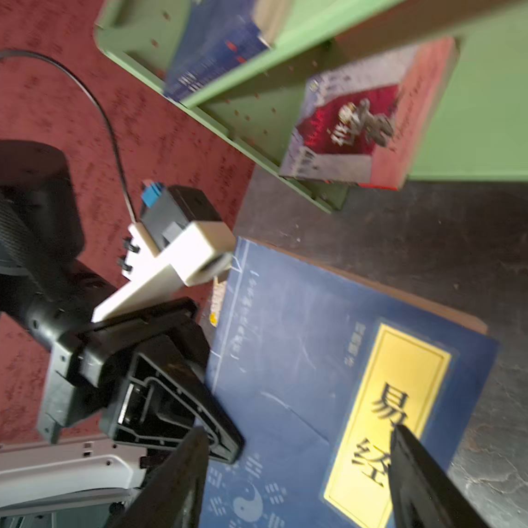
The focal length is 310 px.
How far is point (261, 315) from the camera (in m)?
0.16
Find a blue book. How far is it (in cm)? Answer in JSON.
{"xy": [340, 358], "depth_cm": 14.6}
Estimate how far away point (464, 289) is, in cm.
33.5
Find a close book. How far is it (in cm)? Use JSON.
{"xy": [370, 102], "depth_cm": 32.7}
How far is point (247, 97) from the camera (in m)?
0.39
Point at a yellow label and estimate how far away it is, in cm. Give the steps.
Location: (405, 371)
Endpoints: (348, 516), (417, 338)
Span in pixels = sqrt((417 - 348)^2 + (516 - 338)^2) = 191 px
Actual span ≈ 9.0 cm
Distance = focal length * actual span / span in pixels = 310 * 9.0 / 191 = 14.6 cm
